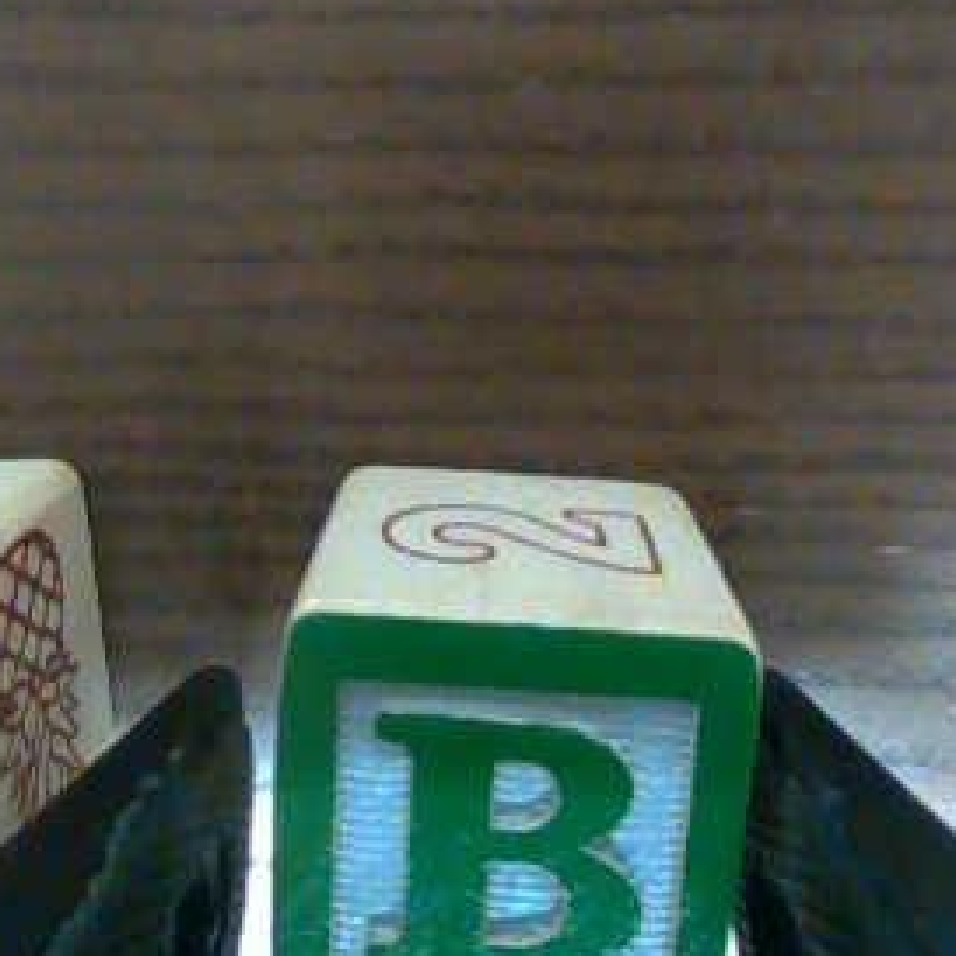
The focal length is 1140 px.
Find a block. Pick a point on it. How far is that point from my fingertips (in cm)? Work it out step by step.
Where the fingertips would meet: pixel (462, 737), depth ≈ 9.5 cm
Block: pixel (523, 663), depth ≈ 7.5 cm
Ahead = object depth - fingertip depth = 7.5 - 9.5 = -2.0 cm
Right of the fingertips ≈ 0.4 cm
Down from the fingertips ≈ -1.2 cm
Distance = √(ahead² + right² + down²) = √((-2.0)² + 0.4² + (-1.2)²) = 2.4 cm
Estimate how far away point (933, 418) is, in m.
0.099
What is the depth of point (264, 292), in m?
0.097
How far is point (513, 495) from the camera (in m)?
0.095
